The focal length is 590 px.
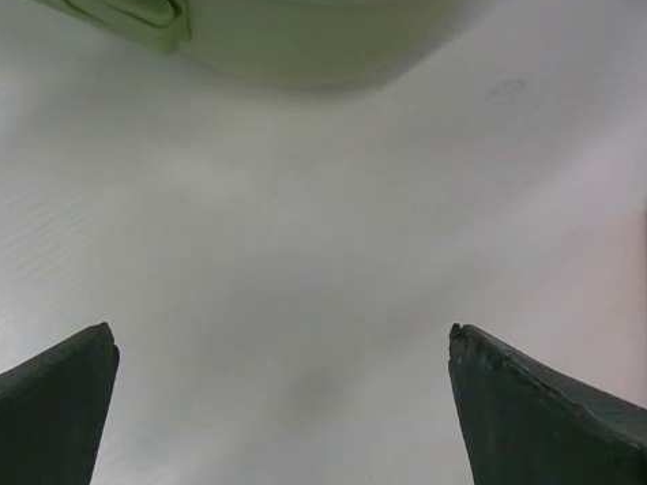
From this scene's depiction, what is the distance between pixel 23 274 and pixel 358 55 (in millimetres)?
166

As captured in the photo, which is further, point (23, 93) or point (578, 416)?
point (23, 93)

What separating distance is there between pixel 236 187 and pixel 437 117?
0.104 m

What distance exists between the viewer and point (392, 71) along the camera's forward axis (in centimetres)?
29.6

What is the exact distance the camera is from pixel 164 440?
9.25 inches

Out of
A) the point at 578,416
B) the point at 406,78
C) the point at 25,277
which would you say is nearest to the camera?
the point at 578,416

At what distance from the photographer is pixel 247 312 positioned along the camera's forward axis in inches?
9.99

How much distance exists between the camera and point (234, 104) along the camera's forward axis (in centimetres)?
27.9

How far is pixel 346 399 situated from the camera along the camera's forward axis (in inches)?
9.87

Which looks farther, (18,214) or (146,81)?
(146,81)

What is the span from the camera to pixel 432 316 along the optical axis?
0.873 ft

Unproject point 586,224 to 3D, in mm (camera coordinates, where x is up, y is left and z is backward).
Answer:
(8, -125, -289)

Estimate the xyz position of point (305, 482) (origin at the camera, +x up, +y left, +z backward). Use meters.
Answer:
(-0.100, 0.007, -0.239)

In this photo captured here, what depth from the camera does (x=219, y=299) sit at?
25.4 cm

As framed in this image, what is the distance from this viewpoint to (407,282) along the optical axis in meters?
0.269

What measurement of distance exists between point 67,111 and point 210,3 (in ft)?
0.356

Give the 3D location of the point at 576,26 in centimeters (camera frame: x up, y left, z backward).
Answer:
(11.1, -13.1, -31.8)

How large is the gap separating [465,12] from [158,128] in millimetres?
166

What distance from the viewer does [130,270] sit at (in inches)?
9.89

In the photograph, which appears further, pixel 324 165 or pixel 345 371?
pixel 324 165

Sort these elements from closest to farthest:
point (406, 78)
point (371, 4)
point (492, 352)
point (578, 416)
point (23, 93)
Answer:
point (578, 416) → point (492, 352) → point (371, 4) → point (23, 93) → point (406, 78)

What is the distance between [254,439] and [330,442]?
0.105ft

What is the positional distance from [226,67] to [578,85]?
0.182 metres
